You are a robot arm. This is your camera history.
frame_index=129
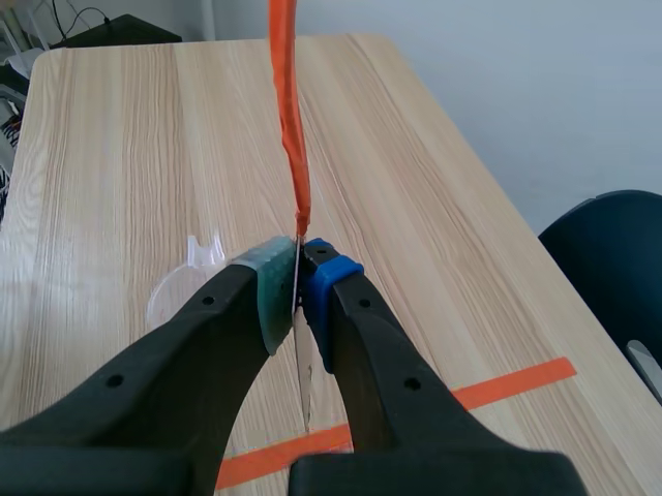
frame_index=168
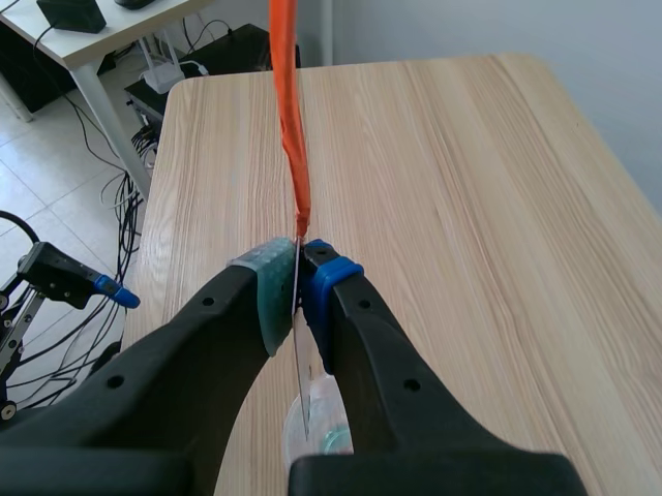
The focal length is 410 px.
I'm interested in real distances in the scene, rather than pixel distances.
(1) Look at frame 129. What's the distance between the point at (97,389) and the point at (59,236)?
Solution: 0.460 meters.
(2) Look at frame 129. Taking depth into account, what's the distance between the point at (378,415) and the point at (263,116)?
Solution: 0.582 meters.
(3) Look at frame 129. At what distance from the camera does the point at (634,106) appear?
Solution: 0.815 meters.
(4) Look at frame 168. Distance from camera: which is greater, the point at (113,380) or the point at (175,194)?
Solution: The point at (175,194).
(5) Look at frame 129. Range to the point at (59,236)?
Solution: 0.436 meters.
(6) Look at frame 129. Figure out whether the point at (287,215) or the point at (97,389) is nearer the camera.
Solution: The point at (97,389).
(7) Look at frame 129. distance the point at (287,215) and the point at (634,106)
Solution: 0.784 meters.
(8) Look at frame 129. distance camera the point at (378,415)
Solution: 0.065 meters.
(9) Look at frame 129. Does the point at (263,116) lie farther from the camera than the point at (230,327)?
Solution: Yes.
